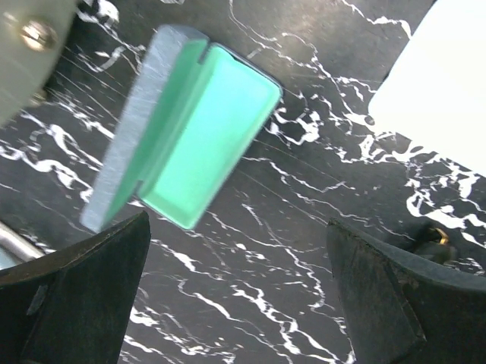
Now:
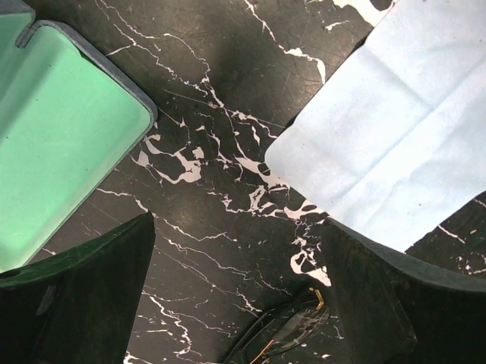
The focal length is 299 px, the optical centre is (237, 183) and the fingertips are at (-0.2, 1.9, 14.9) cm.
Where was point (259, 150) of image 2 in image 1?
[363, 105]
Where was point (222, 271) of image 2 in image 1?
[345, 219]
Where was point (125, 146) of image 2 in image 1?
[261, 120]
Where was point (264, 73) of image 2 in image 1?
[358, 43]
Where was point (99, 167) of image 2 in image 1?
[243, 140]
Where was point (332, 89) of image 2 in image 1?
[418, 41]
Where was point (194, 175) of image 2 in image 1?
[313, 135]
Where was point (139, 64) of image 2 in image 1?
[268, 60]
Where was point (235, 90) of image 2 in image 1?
[338, 61]
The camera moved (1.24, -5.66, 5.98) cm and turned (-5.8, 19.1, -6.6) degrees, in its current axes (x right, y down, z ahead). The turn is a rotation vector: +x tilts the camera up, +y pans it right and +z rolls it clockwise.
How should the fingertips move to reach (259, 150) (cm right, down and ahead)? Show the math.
Same point in image 1: (363, 105)
Lens distortion: small
Without the rotation = (363, 105) rotated by (5.8, -19.1, 6.6) degrees = (268, 88)
Parallax in y = 88 − 150 = -62 px
Pixels from centre = 88 − 183 = -95 px
Depth = (focal length × move down − pixels from centre × move ahead) / parallax = (299 × (-5.66) − (-95) × 5.98) / (-62) = (-1692.34 − (-568.1)) / (-62) = -1124.24 / (-62) = 18.1 cm
Right of the camera = (x − centre x) × depth / focal length = (259 − 237) × 18.1 / 299 = 1.3 cm
Down from the camera = (y − centre y) × depth / focal length = (150 − 183) × 18.1 / 299 = -2.0 cm
From the fingertips = (right, down, depth) − fingertips = (1.3, -2.0, 18.1) − (-0.2, 1.9, 14.9) = (1.5, -3.9, 3.2) cm
Is that point where the fingertips would close? no
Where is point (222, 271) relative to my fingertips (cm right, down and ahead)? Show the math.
Same point in image 1: (345, 219)
Lens distortion: small
Without the rotation = (345, 219) rotated by (5.8, -19.1, 6.6) degrees = (238, 193)
Parallax in y = 193 − 271 = -78 px
Pixels from centre = 193 − 183 = 10 px
Depth = (focal length × move down − pixels from centre × move ahead) / parallax = (299 × (-5.66) − 10 × 5.98) / (-78) = (-1692.34 − 59.8) / (-78) = -1752.14 / (-78) = 22.5 cm
Right of the camera = (x − centre x) × depth / focal length = (222 − 237) × 22.5 / 299 = -1.1 cm
Down from the camera = (y − centre y) × depth / focal length = (271 − 183) × 22.5 / 299 = 6.6 cm
From the fingertips = (right, down, depth) − fingertips = (-1.1, 6.6, 22.5) − (-0.2, 1.9, 14.9) = (-0.9, 4.7, 7.6) cm
Is that point where the fingertips would close? no
